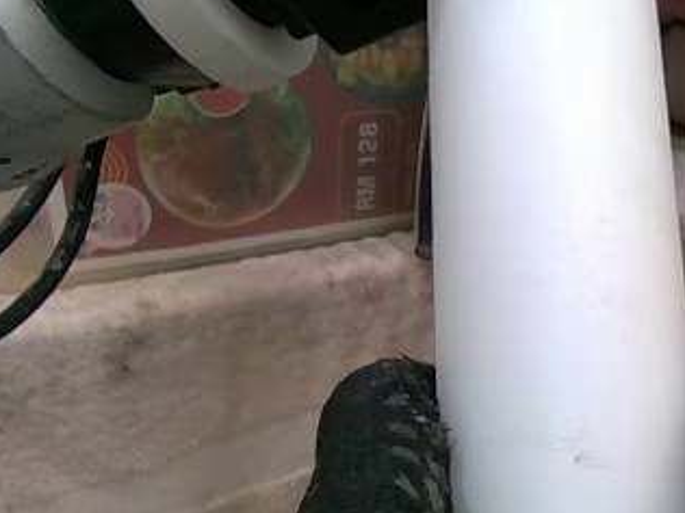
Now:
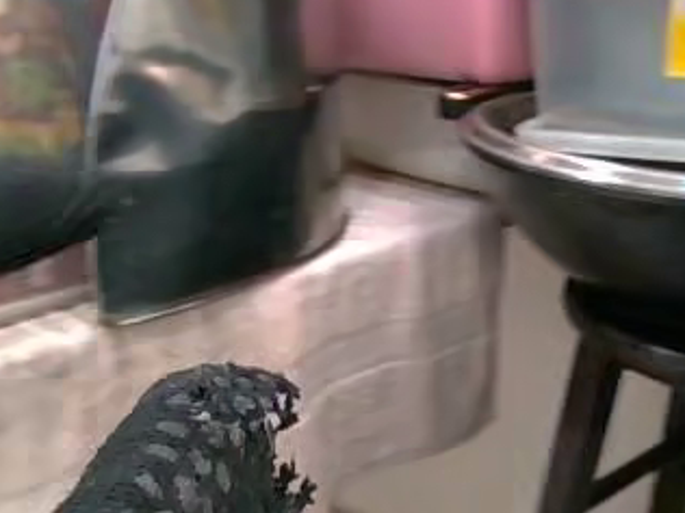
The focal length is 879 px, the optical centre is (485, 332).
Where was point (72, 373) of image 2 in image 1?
[383, 299]
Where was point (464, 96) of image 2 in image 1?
out of view
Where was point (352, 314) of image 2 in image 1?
hidden
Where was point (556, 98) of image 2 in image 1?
out of view
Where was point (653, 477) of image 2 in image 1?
out of view
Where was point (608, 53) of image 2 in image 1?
out of view
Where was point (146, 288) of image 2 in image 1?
hidden
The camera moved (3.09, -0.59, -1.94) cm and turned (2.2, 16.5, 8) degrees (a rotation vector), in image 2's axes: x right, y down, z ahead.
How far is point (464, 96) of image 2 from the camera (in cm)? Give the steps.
Match in image 1: out of view, so can't triangulate
Estimated depth ≈ 68.8 cm
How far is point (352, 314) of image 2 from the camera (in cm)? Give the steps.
Match in image 1: hidden, so can't triangulate
Estimated depth ≈ 64.5 cm
